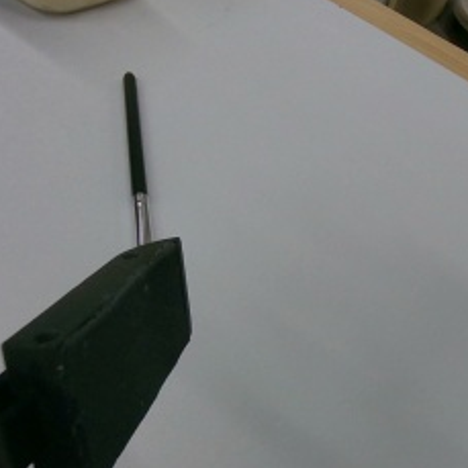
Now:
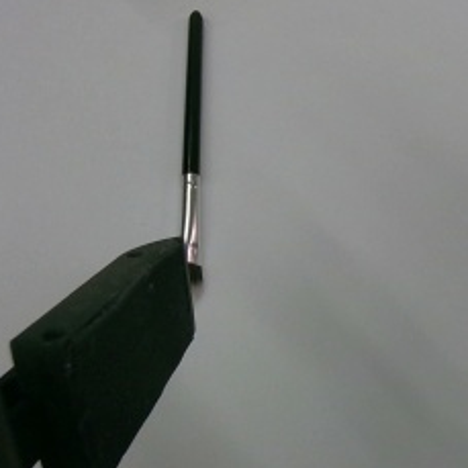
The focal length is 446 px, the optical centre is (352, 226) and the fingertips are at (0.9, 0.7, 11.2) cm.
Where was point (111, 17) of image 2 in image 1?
[50, 81]
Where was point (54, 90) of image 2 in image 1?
[2, 139]
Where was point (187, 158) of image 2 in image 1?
[135, 181]
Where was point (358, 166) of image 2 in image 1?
[286, 181]
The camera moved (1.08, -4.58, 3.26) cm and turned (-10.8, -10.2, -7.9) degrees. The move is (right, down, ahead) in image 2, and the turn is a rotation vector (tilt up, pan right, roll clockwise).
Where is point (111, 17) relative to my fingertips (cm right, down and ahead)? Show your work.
Match in image 1: (50, 81)
Lens distortion: small
With the camera's turn undone = (50, 81) rotated by (10.8, 10.2, 7.9) degrees = (161, -35)
Parallax in y = -35 - 17 = -52 px
Pixels from centre = -35 - 226 = -261 px
Depth = (focal length * move down - pixels from centre * move ahead) / parallax = (446 * (-4.58) - (-261) * 3.26) / (-52) = (-2042.68 - (-850.86)) / (-52) = -1191.82 / (-52) = 22.9 cm
Right of the camera ~ -12.5 cm
Down from the camera ~ -10.9 cm
Offset = (right, down, depth) - fingertips = (-12.5, -10.9, 22.9) - (0.9, 0.7, 11.2) = (-13.4, -11.6, 11.7) cm
Between the fingers? no
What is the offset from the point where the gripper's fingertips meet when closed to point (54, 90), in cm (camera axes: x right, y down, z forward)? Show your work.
Match in image 1: (2, 139)
Lens distortion: small
With the camera's turn undone = (2, 139) rotated by (10.8, 10.2, 7.9) degrees = (118, 22)
Parallax in y = 22 - 90 = -68 px
Pixels from centre = 22 - 226 = -204 px
Depth = (focal length * move down - pixels from centre * move ahead) / parallax = (446 * (-4.58) - (-204) * 3.26) / (-68) = (-2042.68 - (-665.04)) / (-68) = -1377.64 / (-68) = 20.3 cm
Right of the camera = (x - centre x) * depth / focal length = (54 - 352) * 20.3 / 446 = -13.6 cm
Down from the camera = (y - centre y) * depth / focal length = (90 - 226) * 20.3 / 446 = -6.2 cm
Offset = (right, down, depth) - fingertips = (-13.6, -6.2, 20.3) - (0.9, 0.7, 11.2) = (-14.5, -6.9, 9.1) cm
Between the fingers? no
